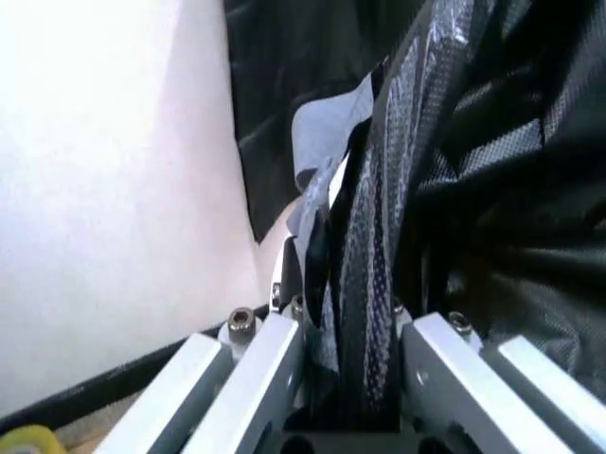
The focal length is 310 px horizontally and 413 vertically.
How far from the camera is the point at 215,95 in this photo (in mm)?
375

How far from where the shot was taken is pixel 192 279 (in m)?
0.469

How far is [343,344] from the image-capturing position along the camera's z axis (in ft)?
0.286

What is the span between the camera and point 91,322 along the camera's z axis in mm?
428

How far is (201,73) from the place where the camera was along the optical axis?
35.8 centimetres

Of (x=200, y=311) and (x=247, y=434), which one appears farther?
(x=200, y=311)

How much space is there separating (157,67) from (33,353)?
33.9cm

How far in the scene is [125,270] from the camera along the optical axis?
0.417 metres

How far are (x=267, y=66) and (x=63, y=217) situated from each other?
0.899ft

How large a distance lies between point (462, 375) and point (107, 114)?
38.5cm

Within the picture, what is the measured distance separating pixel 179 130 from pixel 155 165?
0.045 meters

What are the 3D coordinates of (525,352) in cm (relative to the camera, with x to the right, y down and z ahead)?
(5.4, 2.2, 7.3)

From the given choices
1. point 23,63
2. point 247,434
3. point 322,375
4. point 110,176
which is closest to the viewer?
point 247,434

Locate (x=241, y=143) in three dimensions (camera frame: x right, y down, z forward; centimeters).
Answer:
(-6.6, -7.2, 34.0)

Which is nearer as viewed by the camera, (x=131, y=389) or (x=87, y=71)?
(x=87, y=71)

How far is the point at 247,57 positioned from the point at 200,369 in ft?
0.930

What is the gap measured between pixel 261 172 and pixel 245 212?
0.320ft

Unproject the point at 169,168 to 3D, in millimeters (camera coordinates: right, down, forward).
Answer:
(-166, -58, 387)

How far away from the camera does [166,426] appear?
0.202 ft

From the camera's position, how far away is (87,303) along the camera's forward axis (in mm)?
414

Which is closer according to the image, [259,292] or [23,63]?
[23,63]

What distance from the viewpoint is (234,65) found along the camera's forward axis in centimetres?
30.0

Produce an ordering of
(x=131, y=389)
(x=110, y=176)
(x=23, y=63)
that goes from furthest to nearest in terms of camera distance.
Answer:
(x=131, y=389)
(x=110, y=176)
(x=23, y=63)
